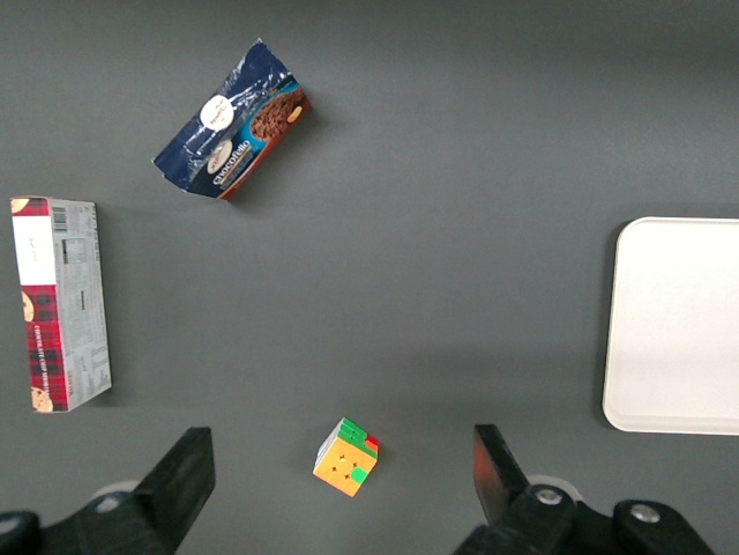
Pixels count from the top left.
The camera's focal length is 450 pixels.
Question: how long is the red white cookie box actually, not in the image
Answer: Roughly 8.9 inches

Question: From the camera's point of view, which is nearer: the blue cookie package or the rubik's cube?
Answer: The blue cookie package

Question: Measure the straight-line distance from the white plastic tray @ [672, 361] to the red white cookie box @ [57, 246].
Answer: Roughly 28.5 inches

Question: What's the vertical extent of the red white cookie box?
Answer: Roughly 3.5 inches

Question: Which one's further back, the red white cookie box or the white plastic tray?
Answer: The white plastic tray

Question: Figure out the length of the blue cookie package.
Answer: Roughly 6.0 inches

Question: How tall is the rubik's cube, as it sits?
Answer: Roughly 2.5 inches

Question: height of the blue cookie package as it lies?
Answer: Roughly 4.5 inches

